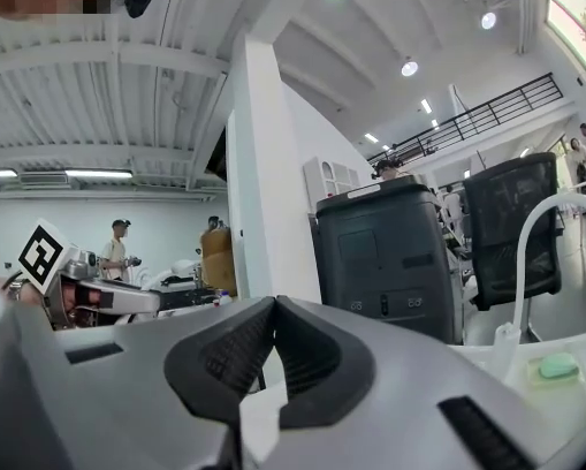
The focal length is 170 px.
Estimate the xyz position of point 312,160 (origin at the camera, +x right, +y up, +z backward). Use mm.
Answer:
(257, 936, -2069)

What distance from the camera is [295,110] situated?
226.0 centimetres

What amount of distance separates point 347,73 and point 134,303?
20.564ft

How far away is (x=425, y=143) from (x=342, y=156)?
366.9cm

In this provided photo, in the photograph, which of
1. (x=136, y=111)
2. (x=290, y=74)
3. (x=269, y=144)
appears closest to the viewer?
(x=269, y=144)

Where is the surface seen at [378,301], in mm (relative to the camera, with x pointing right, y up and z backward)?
(345, -274, -665)

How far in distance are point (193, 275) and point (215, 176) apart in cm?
198.4

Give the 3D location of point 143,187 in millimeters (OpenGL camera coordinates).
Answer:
(-3260, 956, -2929)

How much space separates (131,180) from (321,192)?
3.840 metres

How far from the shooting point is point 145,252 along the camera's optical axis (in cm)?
299.7

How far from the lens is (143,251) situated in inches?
116.99

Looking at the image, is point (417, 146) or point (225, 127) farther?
point (417, 146)

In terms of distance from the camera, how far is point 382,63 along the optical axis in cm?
327.9

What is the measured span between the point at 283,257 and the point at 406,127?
674.5 cm

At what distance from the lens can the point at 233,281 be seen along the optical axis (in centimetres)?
166.8

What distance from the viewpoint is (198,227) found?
369.4 cm

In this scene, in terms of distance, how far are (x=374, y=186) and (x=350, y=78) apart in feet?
19.041

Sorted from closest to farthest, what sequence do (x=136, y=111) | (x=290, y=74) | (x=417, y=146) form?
1. (x=136, y=111)
2. (x=290, y=74)
3. (x=417, y=146)

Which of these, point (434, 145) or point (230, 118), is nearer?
point (230, 118)

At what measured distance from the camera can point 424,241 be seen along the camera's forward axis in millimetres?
585

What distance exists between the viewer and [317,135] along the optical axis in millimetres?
2429

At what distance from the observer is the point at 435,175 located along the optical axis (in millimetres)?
3853

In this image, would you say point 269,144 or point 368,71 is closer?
point 269,144
